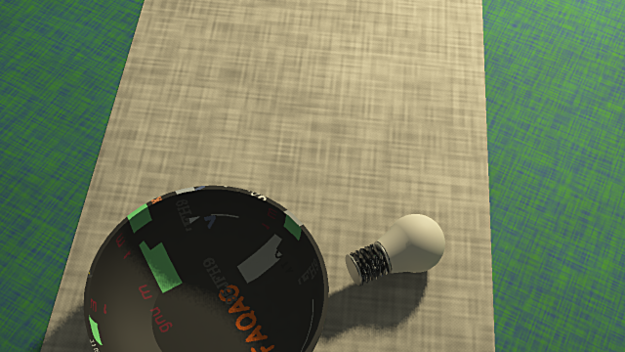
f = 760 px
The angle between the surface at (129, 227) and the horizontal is 83°.
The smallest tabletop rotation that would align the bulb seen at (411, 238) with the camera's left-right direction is 26°.
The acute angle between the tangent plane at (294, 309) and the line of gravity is 55°.
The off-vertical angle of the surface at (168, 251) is 56°.
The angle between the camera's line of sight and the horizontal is 57°.
